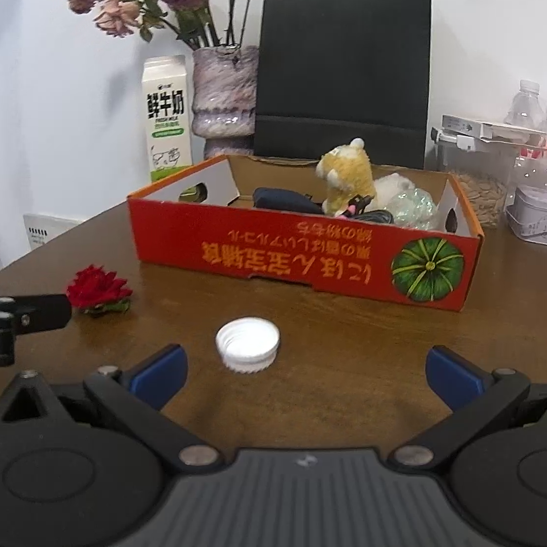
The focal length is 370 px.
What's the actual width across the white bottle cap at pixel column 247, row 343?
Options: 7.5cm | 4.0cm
4.0cm
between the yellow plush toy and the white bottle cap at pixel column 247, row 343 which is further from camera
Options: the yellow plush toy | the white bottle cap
the yellow plush toy
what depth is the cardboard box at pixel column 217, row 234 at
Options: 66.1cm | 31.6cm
31.6cm
